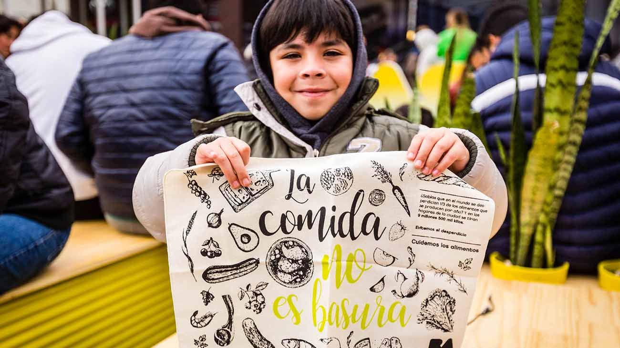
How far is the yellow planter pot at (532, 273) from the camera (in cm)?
178.5
